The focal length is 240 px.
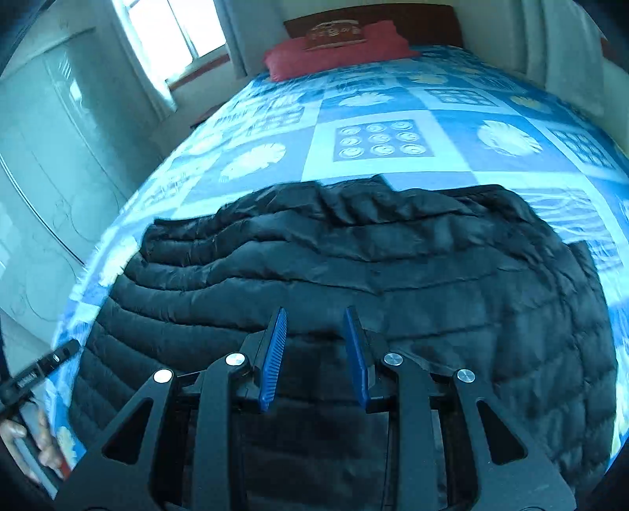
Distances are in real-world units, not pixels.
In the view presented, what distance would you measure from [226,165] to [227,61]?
162.4 centimetres

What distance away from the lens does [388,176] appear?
0.950 feet

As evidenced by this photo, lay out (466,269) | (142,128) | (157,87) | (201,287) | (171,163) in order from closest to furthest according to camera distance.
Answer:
(466,269) → (201,287) → (171,163) → (157,87) → (142,128)

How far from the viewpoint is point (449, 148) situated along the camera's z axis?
0.299 meters

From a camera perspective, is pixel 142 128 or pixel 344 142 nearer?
pixel 344 142

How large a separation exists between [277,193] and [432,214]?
150 millimetres

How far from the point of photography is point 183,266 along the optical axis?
9.18 inches

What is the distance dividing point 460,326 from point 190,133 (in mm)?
2460

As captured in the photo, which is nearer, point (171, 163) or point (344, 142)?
point (344, 142)

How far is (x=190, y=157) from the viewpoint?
1.954 feet

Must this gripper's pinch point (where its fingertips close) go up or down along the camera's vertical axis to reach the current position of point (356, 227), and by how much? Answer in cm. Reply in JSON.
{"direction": "up", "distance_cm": 6.1}

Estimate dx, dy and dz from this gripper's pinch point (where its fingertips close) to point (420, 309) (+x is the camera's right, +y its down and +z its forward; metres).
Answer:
(0.075, 0.003, 0.031)

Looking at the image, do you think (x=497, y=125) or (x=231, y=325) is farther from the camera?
(x=497, y=125)

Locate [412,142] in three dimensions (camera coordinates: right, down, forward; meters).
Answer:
(0.155, -0.177, 0.330)

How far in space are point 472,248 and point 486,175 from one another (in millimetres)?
156

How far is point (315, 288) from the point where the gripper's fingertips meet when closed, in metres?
0.055

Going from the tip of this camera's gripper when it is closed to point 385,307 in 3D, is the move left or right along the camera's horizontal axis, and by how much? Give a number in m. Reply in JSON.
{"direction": "right", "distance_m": 0.050}

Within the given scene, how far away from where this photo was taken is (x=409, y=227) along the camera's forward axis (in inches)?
8.01

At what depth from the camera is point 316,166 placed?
349mm

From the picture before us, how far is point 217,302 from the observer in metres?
0.183

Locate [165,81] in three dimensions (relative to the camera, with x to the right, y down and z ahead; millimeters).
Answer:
(-1400, -1628, 1494)

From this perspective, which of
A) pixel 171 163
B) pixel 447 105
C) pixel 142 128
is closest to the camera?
pixel 447 105

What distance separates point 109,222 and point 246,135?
1.990m

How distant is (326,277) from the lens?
0.189 metres

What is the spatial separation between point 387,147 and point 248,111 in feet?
2.089

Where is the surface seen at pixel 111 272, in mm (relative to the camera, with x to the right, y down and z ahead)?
(-392, 33, 342)

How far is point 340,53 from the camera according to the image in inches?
35.35
